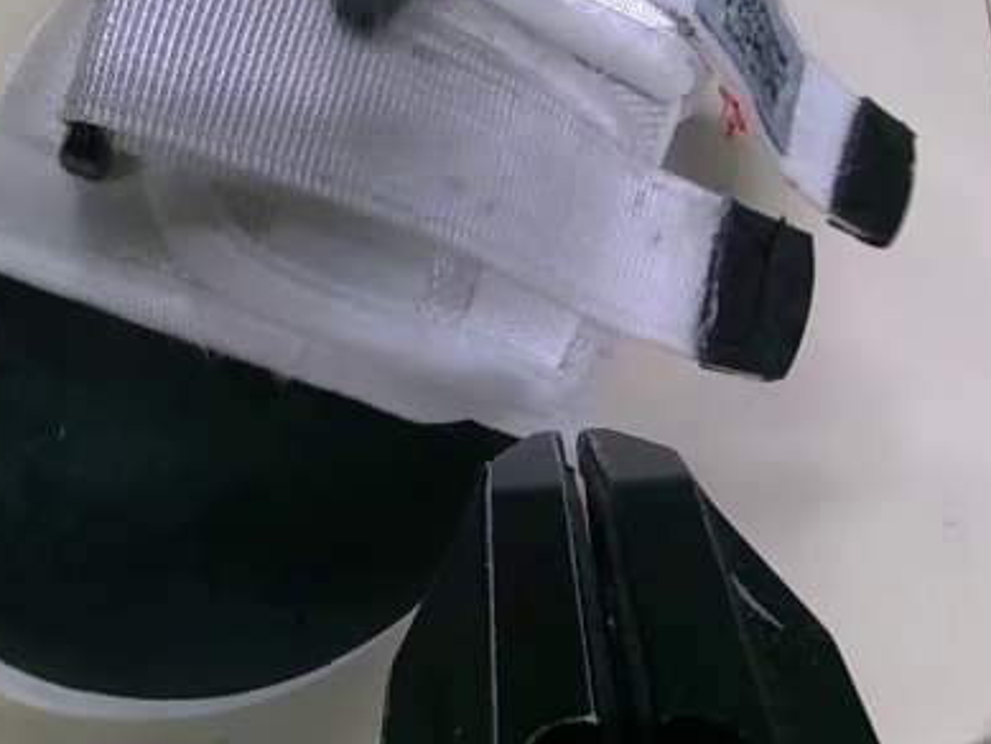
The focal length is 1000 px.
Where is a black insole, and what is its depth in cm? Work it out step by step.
Location: (151, 518)
Edges: (123, 695), (228, 359)
Size in the image = √((228 - 123)² + (695 - 359)²) = 352 px
True size ≈ 4.6 cm
Depth = focal length · true size / size in the image = 1000 · 4.6 / 352 = 13.1 cm
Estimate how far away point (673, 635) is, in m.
0.066
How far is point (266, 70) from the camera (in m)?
0.103
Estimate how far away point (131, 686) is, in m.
0.129
